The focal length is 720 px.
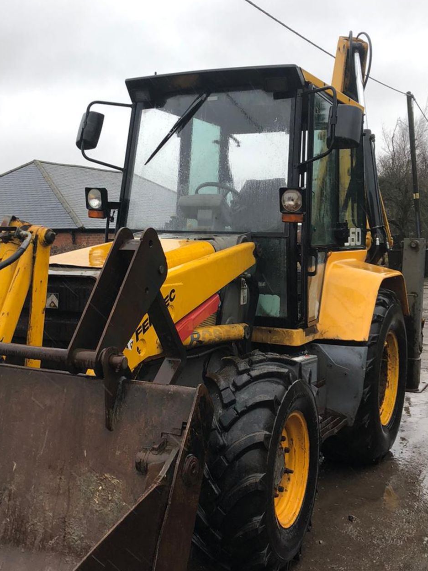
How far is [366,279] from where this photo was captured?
5.09 meters

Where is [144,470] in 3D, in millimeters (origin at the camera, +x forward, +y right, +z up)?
(2466, -241, -641)

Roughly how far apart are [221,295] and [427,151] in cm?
3273

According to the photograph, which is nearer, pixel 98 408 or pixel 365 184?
pixel 98 408

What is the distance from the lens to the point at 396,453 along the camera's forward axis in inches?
231

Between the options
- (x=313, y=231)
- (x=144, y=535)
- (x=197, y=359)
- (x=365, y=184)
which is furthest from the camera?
(x=365, y=184)

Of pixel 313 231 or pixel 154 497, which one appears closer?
pixel 154 497

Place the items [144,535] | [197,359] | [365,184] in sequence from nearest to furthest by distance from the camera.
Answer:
1. [144,535]
2. [197,359]
3. [365,184]

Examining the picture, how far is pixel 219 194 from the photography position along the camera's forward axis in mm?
4536

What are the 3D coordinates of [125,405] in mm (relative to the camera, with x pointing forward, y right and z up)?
(2607, -323, -440)

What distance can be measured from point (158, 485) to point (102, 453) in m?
0.39

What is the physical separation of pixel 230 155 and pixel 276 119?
35 centimetres

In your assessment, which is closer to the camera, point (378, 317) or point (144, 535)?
point (144, 535)

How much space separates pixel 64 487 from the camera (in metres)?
2.62

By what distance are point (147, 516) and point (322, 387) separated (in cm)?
269

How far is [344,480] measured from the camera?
524cm

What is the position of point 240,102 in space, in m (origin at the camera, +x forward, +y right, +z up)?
(4.52, 0.16, 1.14)

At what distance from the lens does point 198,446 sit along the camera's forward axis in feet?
8.20

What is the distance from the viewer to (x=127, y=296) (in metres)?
2.66

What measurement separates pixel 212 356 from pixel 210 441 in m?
0.79

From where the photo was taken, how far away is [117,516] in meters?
2.53

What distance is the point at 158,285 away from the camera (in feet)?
9.29

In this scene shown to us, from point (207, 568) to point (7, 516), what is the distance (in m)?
1.23
